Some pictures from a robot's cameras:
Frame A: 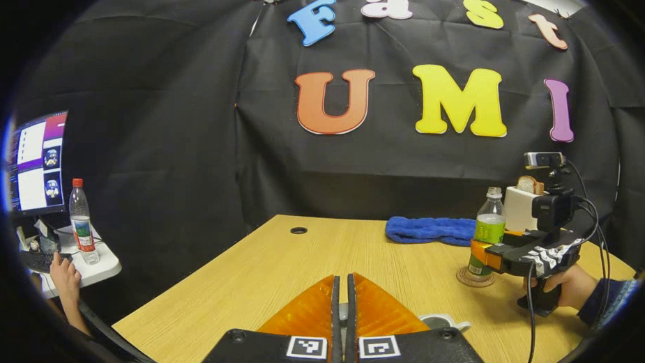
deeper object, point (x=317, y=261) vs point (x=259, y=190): point (x=259, y=190)
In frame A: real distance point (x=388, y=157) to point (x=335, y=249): 38.6cm
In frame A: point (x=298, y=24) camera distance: 82.8cm
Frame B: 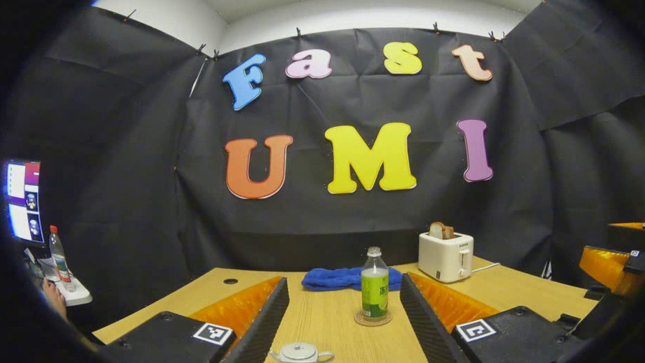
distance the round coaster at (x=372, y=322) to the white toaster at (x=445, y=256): 29.9cm
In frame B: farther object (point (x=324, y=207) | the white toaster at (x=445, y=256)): point (x=324, y=207)
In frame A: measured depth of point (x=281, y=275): 40.6cm
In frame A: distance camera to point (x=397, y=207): 71.9cm
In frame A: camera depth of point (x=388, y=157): 71.6cm
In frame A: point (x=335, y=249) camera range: 53.6cm
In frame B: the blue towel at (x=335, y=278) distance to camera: 64.9cm
